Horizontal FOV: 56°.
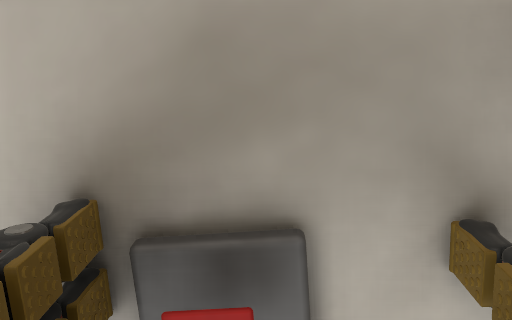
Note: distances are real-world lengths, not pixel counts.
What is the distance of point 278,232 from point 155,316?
0.170 ft

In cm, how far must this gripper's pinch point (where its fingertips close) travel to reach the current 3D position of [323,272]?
2.0

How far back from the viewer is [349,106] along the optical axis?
0.517 feet

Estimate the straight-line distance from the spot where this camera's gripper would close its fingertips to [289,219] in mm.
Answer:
14

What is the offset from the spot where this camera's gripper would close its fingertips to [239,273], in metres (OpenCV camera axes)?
(-0.012, 0.005, -0.003)

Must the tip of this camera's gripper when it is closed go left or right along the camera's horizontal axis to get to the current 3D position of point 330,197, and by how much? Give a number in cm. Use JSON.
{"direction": "right", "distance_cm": 1.9}

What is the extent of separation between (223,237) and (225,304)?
0.077ft

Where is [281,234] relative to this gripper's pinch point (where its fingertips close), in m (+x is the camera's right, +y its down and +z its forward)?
(0.002, -0.009, -0.004)

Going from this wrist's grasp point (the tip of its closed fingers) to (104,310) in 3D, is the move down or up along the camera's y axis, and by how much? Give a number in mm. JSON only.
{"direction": "down", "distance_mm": 20}

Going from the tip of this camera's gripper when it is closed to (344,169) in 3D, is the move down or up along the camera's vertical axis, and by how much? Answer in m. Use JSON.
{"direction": "up", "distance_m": 0.030}

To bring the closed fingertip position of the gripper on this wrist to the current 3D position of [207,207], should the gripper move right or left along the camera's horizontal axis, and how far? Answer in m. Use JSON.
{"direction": "left", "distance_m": 0.023}

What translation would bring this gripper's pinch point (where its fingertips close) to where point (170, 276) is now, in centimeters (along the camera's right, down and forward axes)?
(-3.5, 0.6, -0.2)

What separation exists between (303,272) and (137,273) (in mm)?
56

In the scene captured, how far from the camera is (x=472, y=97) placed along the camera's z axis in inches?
6.12

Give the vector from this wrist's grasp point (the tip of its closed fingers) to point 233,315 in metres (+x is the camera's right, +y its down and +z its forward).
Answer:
(-0.013, 0.010, -0.031)

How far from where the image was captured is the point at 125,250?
0.568 feet

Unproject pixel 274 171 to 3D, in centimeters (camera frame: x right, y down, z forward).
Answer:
(0.6, 0.4, 16.4)

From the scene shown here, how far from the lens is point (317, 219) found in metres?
0.168

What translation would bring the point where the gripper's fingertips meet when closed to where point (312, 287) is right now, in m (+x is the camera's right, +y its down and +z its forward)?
(0.014, 0.012, 0.009)

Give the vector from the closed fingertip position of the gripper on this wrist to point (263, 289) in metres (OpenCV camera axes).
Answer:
(-0.004, 0.010, -0.002)
